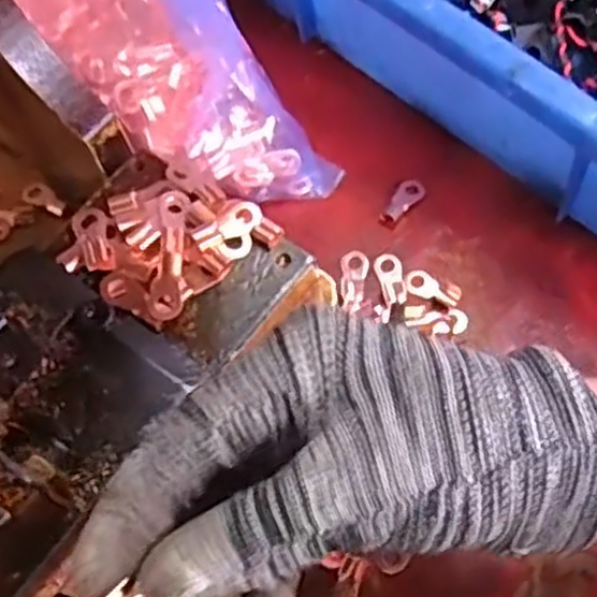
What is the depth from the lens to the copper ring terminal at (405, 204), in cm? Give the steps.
Edge pixels: (379, 221), (421, 182)
True size parallel to the image plane ≈ 2.5 cm
Size in pixels = √((421 − 379)² + (221 − 182)²) = 57 px
Focal length ≈ 810 px
Depth = focal length × true size ÷ size in pixels = 810 × 2.5 ÷ 57 = 35.5 cm
